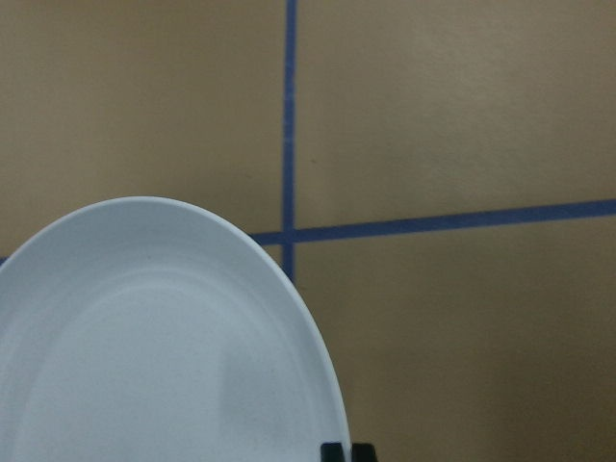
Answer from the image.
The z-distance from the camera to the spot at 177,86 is 15.6 in.
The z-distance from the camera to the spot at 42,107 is 17.5 in.
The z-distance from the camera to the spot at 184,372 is 8.0 in.
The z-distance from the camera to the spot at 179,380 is 8.0 in.
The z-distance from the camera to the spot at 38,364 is 8.9 in.
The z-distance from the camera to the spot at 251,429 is 7.4 in.
